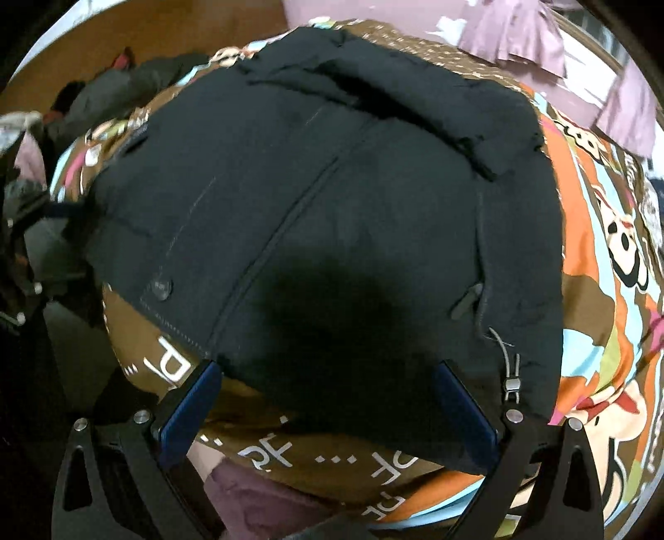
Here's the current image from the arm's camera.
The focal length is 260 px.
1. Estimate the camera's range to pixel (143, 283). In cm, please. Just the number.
13.0
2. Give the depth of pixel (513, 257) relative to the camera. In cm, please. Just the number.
16.6
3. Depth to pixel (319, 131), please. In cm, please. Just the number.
21.4
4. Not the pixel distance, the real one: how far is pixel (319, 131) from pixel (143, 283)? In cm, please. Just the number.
20.3
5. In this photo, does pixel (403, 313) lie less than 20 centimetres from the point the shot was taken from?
Yes
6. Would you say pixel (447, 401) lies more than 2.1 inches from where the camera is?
Yes
